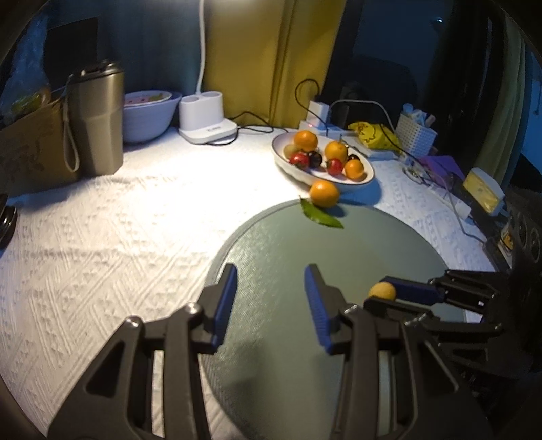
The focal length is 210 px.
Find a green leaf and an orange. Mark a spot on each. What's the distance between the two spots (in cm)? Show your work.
Green leaf: at (313, 213), depth ~ 24.4 cm
Orange: at (324, 194), depth ~ 24.1 cm
Gap across the image ~ 2.6 cm
Depth gap = 24.4 - 24.1 = 0.3 cm
Distance = sqrt(gap across the image**2 + depth gap**2) = sqrt(2.6**2 + 0.3**2) = 2.6 cm
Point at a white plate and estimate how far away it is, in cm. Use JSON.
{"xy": [345, 185], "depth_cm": 26.2}
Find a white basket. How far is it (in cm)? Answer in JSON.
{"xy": [416, 138], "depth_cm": 42.9}
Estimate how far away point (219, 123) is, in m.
0.38
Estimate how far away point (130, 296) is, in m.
0.14
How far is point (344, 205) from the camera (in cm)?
27.1
